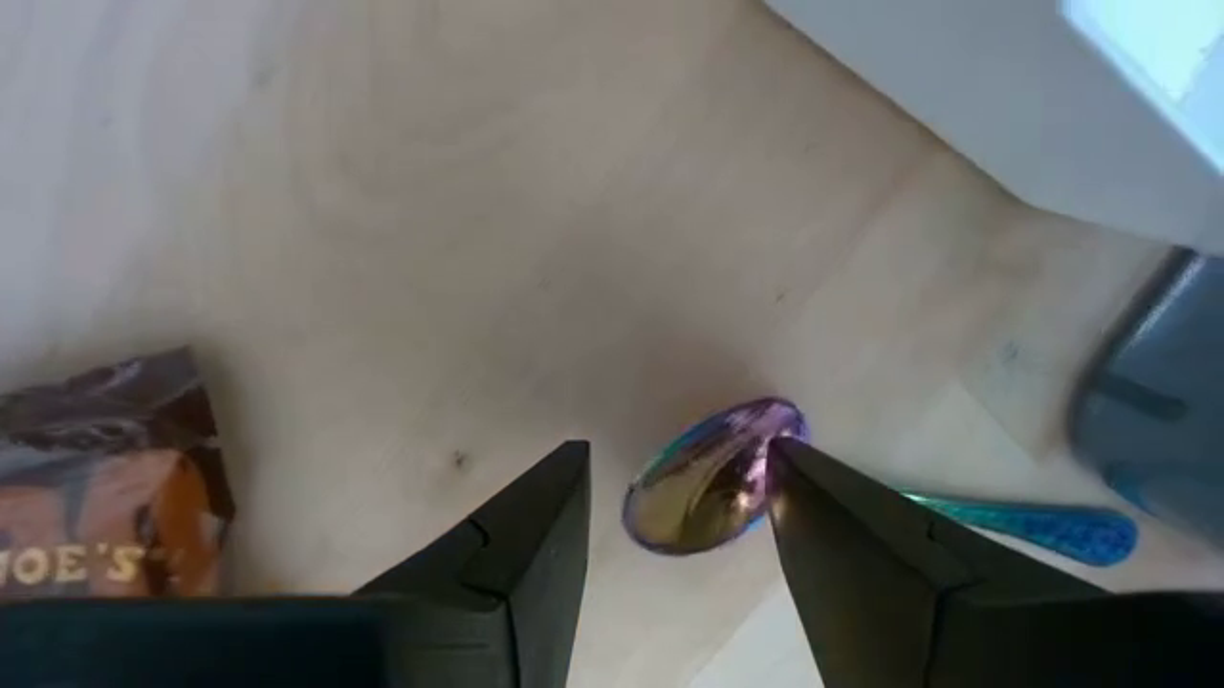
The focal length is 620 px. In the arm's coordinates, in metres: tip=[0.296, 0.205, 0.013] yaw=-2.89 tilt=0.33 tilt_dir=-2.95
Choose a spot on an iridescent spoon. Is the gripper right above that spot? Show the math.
Iridescent spoon: pixel (712, 486)
Where the gripper would land: (639, 415)
Gap right in the image ≈ 0.007 m
Gap up in the image ≈ -0.007 m
Image right, in the arm's axes = (cos(yaw), sin(yaw)) = (cos(-2.89), sin(-2.89)) = (-0.969, -0.249)
Image up, in the arm's axes = (-sin(yaw), cos(yaw)) = (0.249, -0.969)
Move = gap right × image right + gap up × image up = 0.007 × (-0.969, -0.249) + (-0.007) × (0.249, -0.969) = (-0.009, 0.005) m
Goal = tip + move = (0.296, 0.205) + (-0.009, 0.005) = (0.287, 0.210) m
Distance to move = √((-0.009)² + 0.005²) = 0.010 m
Lined up (within 0.02 m)? 0.010 < 0.02, so yes
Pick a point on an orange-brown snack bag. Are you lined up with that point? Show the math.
Orange-brown snack bag: pixel (106, 476)
Where the gripper would land: (639, 415)
Gap right in the image ≈ -0.080 m
Gap up in the image ≈ 0.015 m (measured in the arm's xy plane; from this camera angle, the point appears below the landing spot)
Image right, in the arm's axes = (cos(yaw), sin(yaw)) = (cos(-2.89), sin(-2.89)) = (-0.969, -0.249)
Image up, in the arm's axes = (-sin(yaw), cos(yaw)) = (0.249, -0.969)
Move = gap right × image right + gap up × image up = -0.080 × (-0.969, -0.249) + 0.015 × (0.249, -0.969) = (0.081, 0.005) m
Goal = tip + move = (0.296, 0.205) + (0.081, 0.005) = (0.377, 0.210) m
Distance to move = √(0.081² + 0.005²) = 0.081 m
Lined up (within 0.02 m)? 0.081 ≥ 0.02, so no
